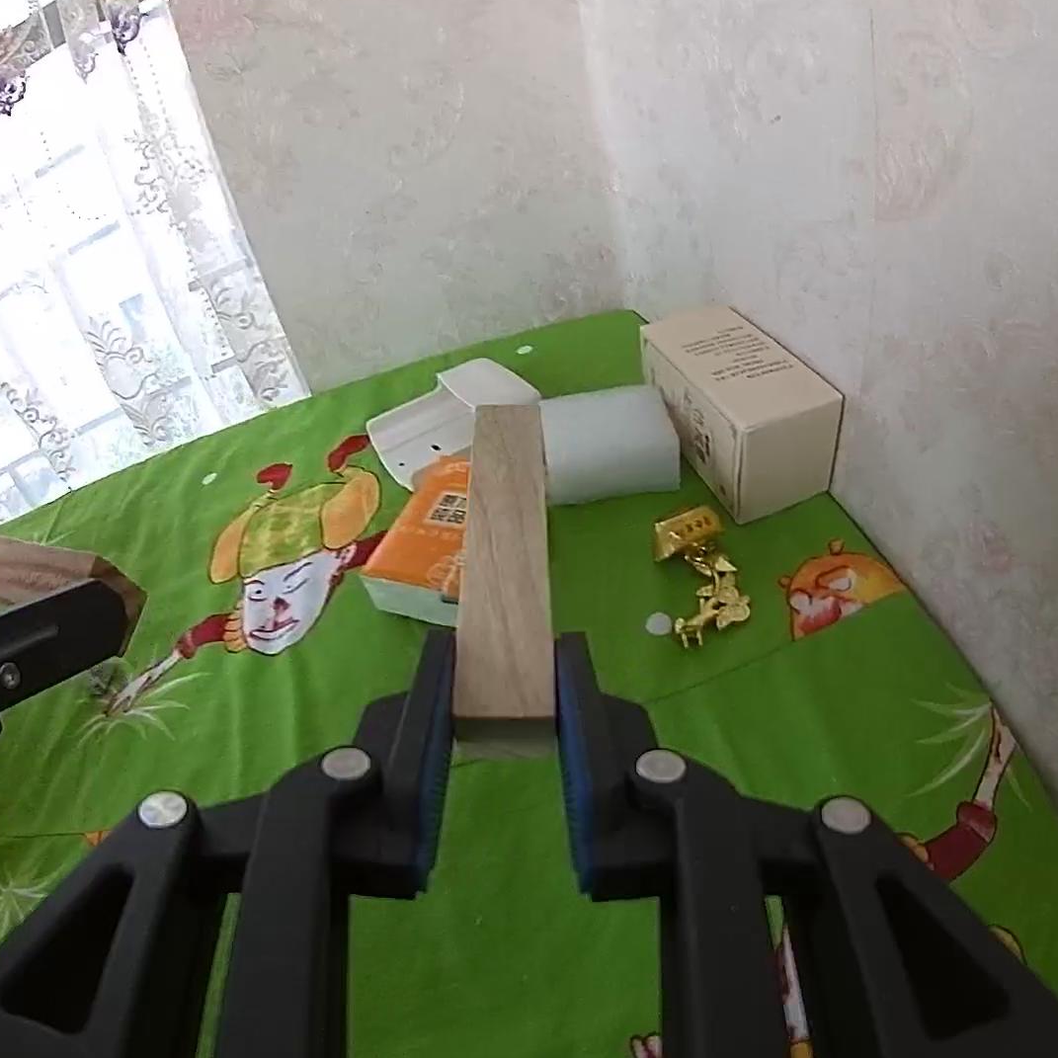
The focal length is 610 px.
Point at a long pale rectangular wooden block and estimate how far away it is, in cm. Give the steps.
Pixel: (506, 607)
Opposite edges: (462, 579), (547, 579)
Span in pixels = 547 − 462 = 85 px
Physical span ≈ 1.8 cm
Depth = focal length × physical span ÷ span in pixels = 610 × 1.8 ÷ 85 = 12.9 cm
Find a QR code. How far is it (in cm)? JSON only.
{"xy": [446, 504], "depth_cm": 24.7}
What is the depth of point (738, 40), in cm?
17.7
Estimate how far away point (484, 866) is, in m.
0.162
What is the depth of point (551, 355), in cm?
37.7
